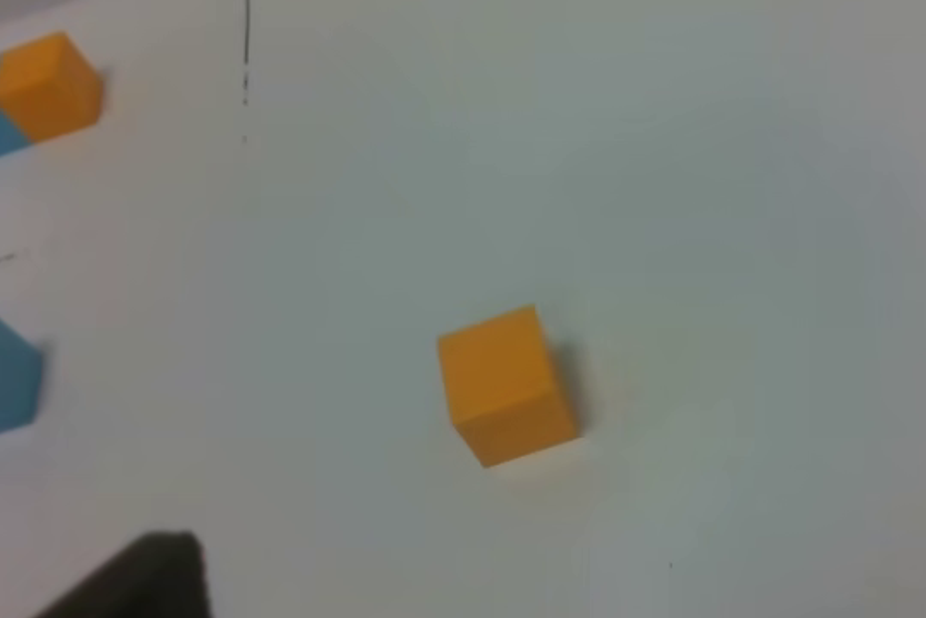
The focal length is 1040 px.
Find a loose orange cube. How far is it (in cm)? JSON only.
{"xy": [505, 387], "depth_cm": 37.8}
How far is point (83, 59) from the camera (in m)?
0.606
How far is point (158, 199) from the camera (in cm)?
54.5
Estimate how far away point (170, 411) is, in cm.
46.0
